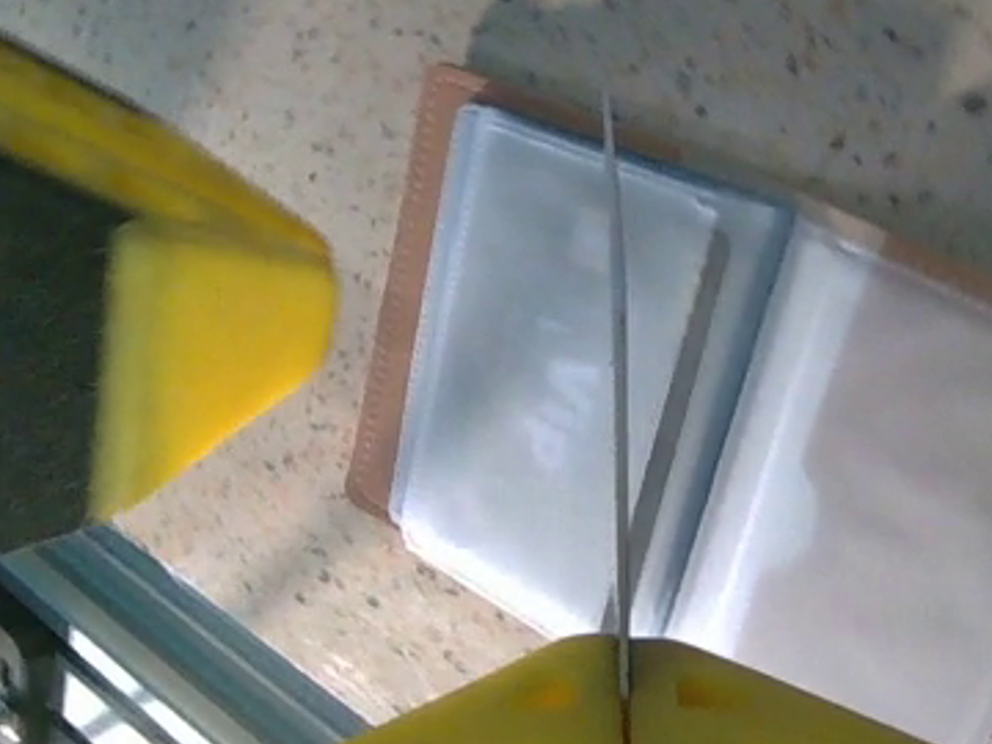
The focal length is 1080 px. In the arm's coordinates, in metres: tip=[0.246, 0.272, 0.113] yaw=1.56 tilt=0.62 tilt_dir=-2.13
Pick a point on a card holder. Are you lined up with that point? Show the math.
Card holder: pixel (885, 478)
Where the gripper would land if it went straight down: (914, 447)
Error right in the picture ~ -0.004 m
Error up in the picture ~ -0.006 m
Picture right, in the arm's axes = (cos(yaw), sin(yaw)) = (cos(1.56), sin(1.56)) = (0.011, 1.000)
Picture up, in the arm's axes = (-sin(yaw), cos(yaw)) = (-1.000, 0.011)
Move = error right * picture right + error up * picture up = -0.004 * (0.011, 1.000) + (-0.006) * (-1.000, 0.011) = (0.006, -0.004) m
New position = tip + move = (0.246, 0.272) + (0.006, -0.004) = (0.252, 0.268) m
Length of the move = sqrt(0.006**2 + (-0.004)**2) = 0.007 m
Lined up (within 0.02 m)? 0.007 < 0.02, so yes
